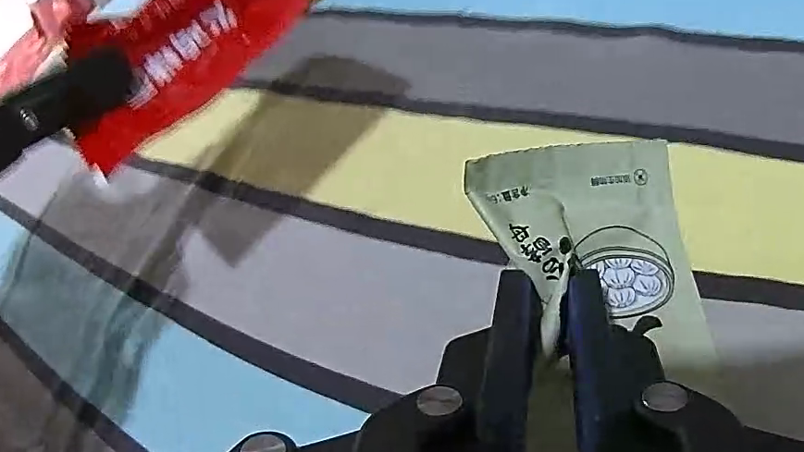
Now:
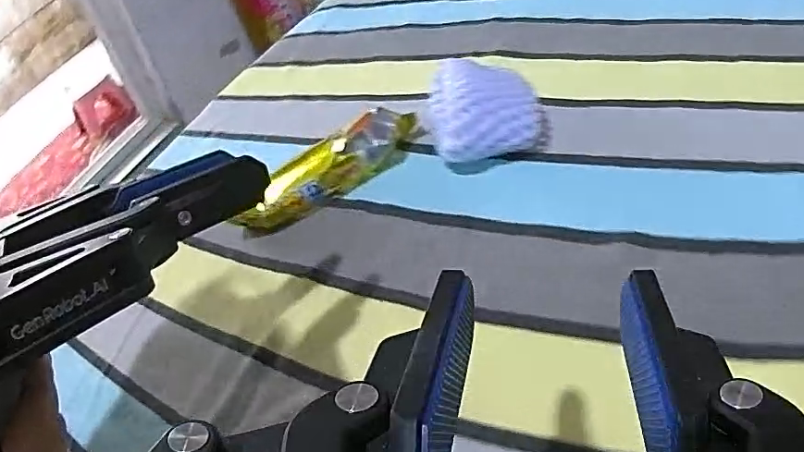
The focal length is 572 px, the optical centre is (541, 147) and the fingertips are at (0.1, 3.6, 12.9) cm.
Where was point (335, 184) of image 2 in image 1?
out of view
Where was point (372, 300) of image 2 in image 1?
[346, 106]
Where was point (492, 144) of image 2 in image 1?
out of view
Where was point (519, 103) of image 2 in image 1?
out of view
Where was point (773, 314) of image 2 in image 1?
out of view
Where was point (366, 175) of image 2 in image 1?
out of view
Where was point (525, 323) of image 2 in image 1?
[534, 119]
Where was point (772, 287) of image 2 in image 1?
out of view
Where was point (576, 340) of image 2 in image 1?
[598, 137]
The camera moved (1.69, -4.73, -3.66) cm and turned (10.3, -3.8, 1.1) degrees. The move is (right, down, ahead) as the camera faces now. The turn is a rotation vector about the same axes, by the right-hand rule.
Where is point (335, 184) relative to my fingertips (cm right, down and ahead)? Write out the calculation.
Match in image 1: out of view, so can't triangulate
Depth by eye ≈ 30.9 cm
Right of the camera ≈ -11.7 cm
Down from the camera ≈ 2.1 cm
Offset = (right, down, depth) - fingertips = (-11.7, 2.1, 30.9) - (0.1, 3.6, 12.9) = (-11.8, -1.5, 18.0) cm
Is that point where the fingertips would close? no
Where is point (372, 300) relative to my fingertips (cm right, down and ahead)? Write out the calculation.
Match in image 1: (346, 106)
Lens distortion: too large to triangulate
Depth by eye ≈ 25.0 cm
Right of the camera ≈ -7.9 cm
Down from the camera ≈ 7.1 cm
Offset = (right, down, depth) - fingertips = (-7.9, 7.1, 25.0) - (0.1, 3.6, 12.9) = (-8.0, 3.5, 12.1) cm
Is that point where the fingertips would close? no
